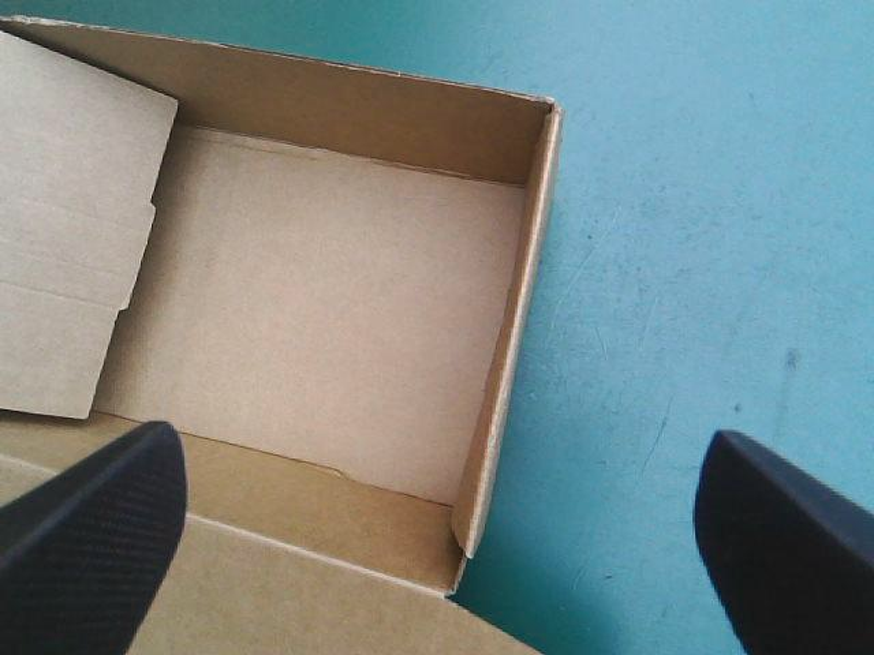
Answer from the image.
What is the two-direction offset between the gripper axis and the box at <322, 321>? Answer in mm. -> 66 mm left / 75 mm down.
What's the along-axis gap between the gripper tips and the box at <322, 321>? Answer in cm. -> Around 25 cm.
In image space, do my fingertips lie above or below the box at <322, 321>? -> Below.
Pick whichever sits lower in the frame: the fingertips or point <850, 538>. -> Point <850, 538>.
